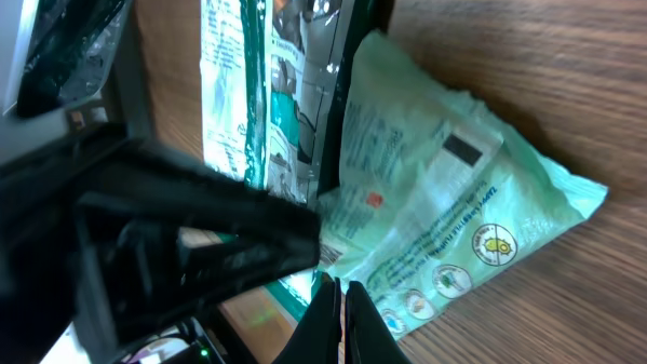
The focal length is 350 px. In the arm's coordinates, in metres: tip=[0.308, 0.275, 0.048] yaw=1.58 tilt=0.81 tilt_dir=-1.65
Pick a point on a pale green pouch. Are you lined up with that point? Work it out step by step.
Pale green pouch: pixel (449, 202)
Going straight down, the gripper lands at: (419, 246)
Error right in the image ~ 0.008 m
Error up in the image ~ 0.019 m
Image right, in the arm's axes = (cos(yaw), sin(yaw)) = (cos(1.58), sin(1.58)) = (-0.009, 1.000)
Image up, in the arm's axes = (-sin(yaw), cos(yaw)) = (-1.000, -0.009)
Move = error right * image right + error up * image up = 0.008 * (-0.009, 1.000) + 0.019 * (-1.000, -0.009) = (-0.019, 0.008) m
Goal = tip + move = (0.308, 0.275) + (-0.019, 0.008) = (0.289, 0.283) m
Distance to move = sqrt((-0.019)**2 + 0.008**2) = 0.021 m
Lined up (within 0.02 m)? 0.021 >= 0.02, so no
